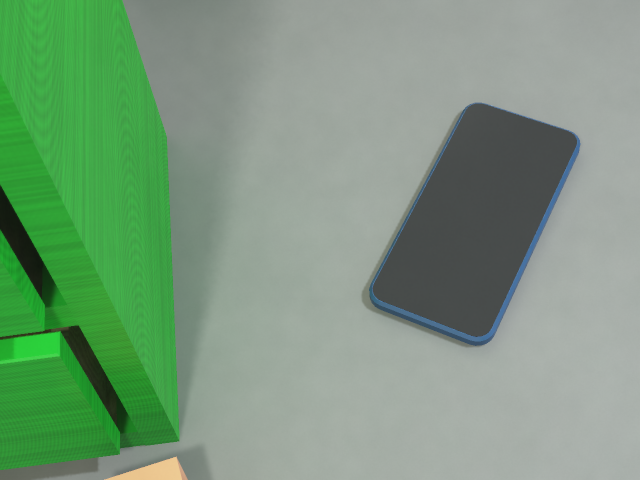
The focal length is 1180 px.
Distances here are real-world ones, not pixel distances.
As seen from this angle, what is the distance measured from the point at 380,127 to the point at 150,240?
0.176 meters

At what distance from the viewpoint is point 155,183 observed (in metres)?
0.648

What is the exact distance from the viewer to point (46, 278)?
49.3cm

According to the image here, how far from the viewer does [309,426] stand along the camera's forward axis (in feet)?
2.003

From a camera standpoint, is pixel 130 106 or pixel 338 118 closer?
pixel 130 106

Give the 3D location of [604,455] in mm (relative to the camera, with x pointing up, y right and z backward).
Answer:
(-108, 143, -589)

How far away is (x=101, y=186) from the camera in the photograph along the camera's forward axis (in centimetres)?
49.7

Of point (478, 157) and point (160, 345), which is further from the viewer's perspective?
point (478, 157)

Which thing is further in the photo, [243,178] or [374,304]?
[243,178]

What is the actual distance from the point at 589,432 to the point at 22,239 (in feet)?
0.988

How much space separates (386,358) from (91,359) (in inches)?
6.25

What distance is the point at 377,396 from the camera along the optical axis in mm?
616

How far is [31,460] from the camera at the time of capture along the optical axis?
585 mm

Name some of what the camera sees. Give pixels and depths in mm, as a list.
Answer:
- phone [475, 223]: 658 mm

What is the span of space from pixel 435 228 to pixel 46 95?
29.2cm

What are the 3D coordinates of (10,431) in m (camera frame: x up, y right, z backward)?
(-0.090, -0.146, -0.554)

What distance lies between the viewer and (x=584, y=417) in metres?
0.600

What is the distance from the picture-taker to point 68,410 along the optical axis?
54.1 centimetres
